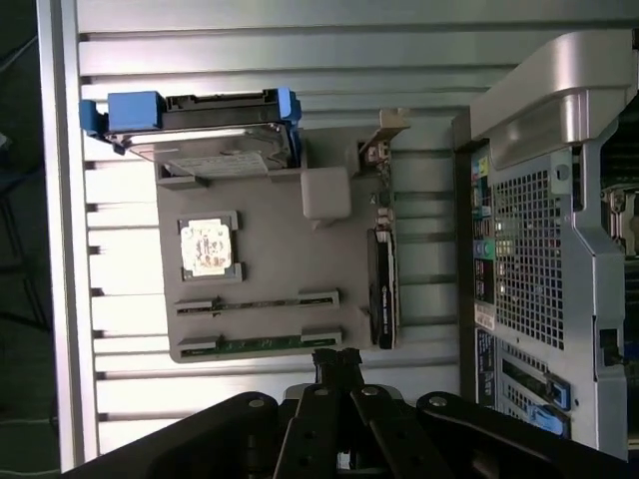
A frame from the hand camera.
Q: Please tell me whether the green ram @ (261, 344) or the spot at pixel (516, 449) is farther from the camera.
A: The green ram @ (261, 344) is the farther one.
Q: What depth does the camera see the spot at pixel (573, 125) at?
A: The spot at pixel (573, 125) sits about 21.3 centimeters away.
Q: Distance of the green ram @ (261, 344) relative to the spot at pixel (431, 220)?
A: It comes to 19.6 centimeters.
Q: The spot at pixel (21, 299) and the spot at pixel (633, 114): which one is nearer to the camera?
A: Closer: the spot at pixel (633, 114)
